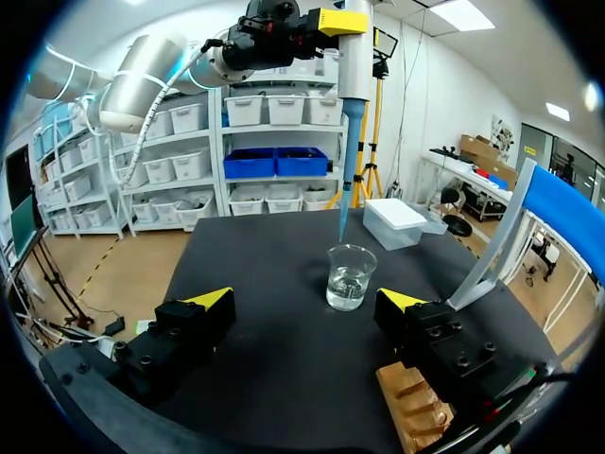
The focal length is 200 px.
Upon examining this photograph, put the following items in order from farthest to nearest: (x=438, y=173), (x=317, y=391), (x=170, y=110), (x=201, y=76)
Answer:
1. (x=438, y=173)
2. (x=170, y=110)
3. (x=201, y=76)
4. (x=317, y=391)

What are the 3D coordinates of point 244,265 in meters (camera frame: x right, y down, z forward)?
(-0.117, 0.083, 0.355)

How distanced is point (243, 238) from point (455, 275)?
47.3 centimetres

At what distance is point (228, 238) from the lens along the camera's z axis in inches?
16.71

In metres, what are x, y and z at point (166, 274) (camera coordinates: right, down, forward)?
(-1.089, 0.418, 1.234)

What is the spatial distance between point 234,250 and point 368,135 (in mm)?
2141

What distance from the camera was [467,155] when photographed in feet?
7.312

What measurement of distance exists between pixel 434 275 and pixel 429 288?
0.040 m

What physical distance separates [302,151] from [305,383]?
202.8cm

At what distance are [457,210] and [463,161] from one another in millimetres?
556

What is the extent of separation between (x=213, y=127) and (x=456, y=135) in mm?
3269

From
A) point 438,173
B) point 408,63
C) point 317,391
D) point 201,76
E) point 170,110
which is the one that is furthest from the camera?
point 438,173

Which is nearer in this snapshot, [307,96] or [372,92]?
[307,96]

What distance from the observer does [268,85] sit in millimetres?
1571

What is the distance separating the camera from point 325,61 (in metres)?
1.225

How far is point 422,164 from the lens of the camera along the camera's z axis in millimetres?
2126

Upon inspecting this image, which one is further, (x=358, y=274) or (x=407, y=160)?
(x=407, y=160)

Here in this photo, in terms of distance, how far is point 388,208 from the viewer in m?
0.440

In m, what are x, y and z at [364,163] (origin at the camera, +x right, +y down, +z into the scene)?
(0.675, -0.677, 2.206)

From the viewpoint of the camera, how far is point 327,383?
175 millimetres

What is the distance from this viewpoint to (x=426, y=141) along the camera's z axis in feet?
7.386

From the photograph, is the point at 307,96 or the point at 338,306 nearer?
the point at 338,306

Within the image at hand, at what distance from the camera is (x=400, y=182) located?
246.9cm
